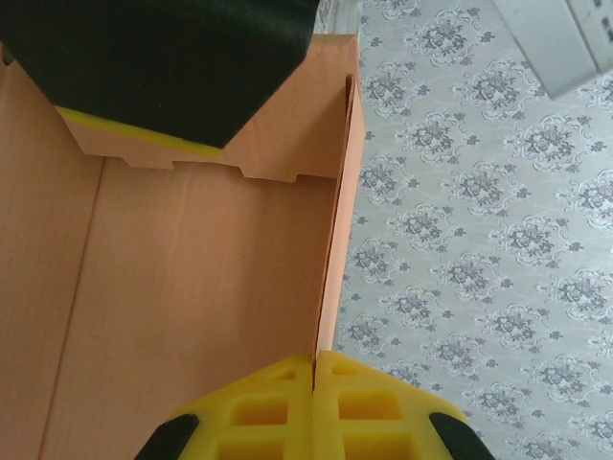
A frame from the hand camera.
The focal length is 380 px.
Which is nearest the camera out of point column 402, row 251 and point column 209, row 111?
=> Point column 209, row 111.
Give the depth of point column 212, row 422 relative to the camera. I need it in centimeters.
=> 6.2 centimetres.
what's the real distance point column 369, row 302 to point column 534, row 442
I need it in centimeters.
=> 29.1 centimetres.
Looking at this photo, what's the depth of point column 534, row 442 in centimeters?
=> 50.8 centimetres.
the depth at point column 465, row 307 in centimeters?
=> 50.3 centimetres.
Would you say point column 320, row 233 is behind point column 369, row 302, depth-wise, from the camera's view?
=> Nope.
